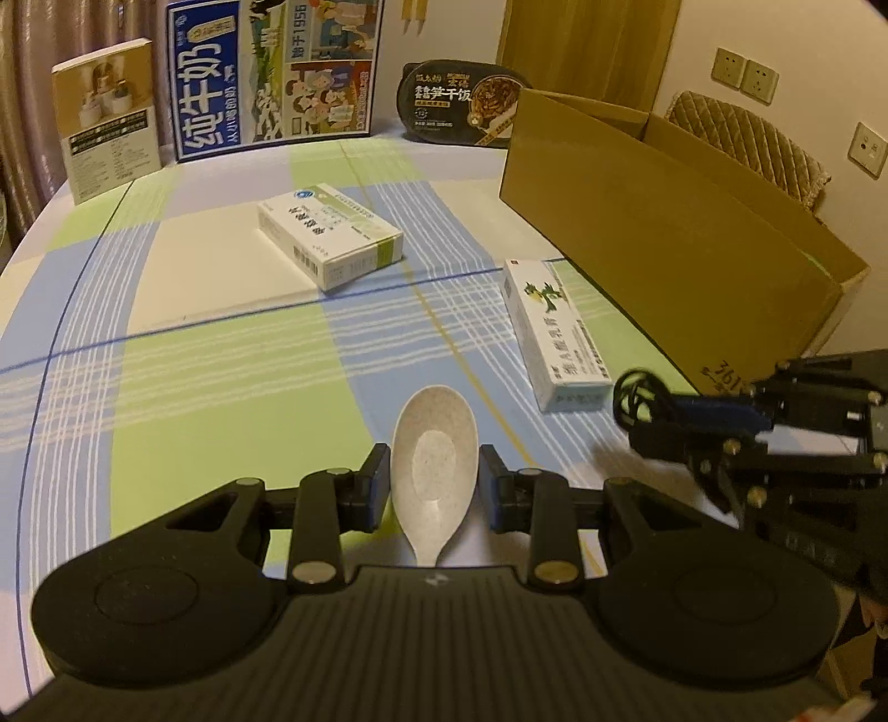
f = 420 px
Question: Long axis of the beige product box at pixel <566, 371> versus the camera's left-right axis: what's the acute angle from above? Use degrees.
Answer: 81

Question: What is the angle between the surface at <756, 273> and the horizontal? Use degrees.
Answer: 87

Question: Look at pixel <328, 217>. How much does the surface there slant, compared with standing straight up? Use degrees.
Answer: 90

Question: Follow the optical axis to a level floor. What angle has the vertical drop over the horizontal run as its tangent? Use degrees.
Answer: 46

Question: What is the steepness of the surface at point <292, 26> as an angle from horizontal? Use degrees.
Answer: 89

